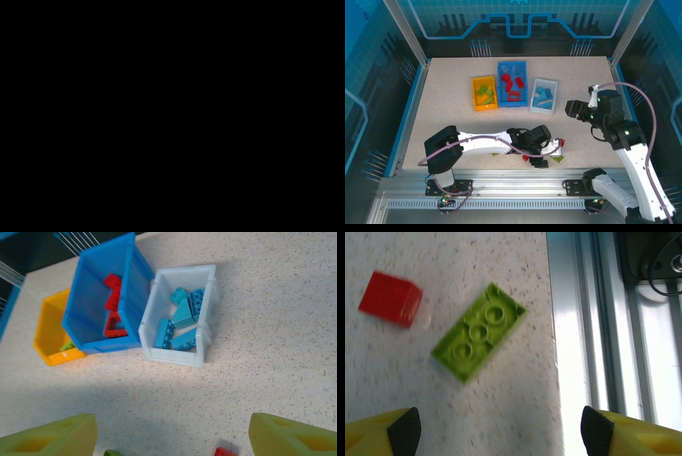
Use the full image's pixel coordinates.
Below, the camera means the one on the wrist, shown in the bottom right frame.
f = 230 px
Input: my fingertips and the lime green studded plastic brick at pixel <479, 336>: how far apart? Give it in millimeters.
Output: 69 millimeters, roughly.
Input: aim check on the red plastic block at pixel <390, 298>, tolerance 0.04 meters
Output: no
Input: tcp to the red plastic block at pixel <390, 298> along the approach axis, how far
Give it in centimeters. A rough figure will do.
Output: 8 centimeters more.
